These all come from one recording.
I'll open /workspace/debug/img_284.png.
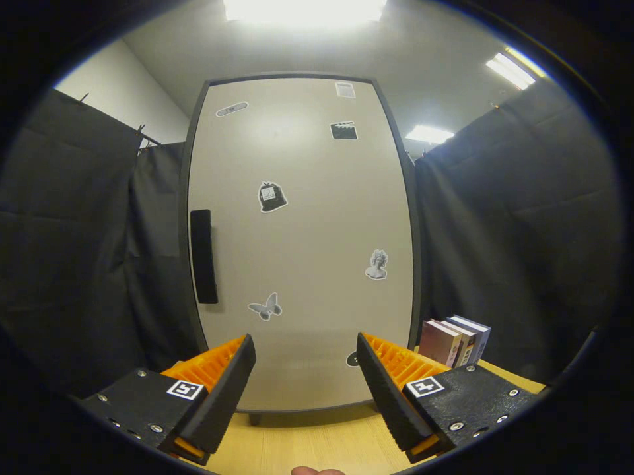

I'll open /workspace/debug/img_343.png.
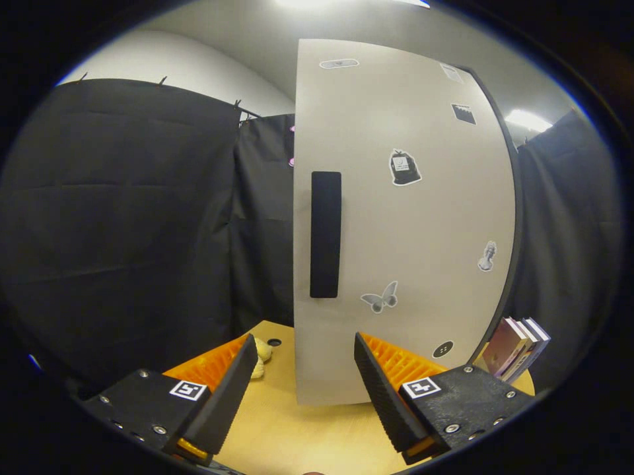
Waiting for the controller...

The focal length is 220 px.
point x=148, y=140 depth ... 0.593 meters
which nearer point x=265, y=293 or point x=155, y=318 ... point x=155, y=318
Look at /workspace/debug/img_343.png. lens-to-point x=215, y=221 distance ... 0.948 meters
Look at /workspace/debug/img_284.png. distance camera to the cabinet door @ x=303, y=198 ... 0.305 meters
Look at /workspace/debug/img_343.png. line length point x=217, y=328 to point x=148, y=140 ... 1.064 meters
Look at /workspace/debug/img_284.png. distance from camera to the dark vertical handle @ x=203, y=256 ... 0.257 meters
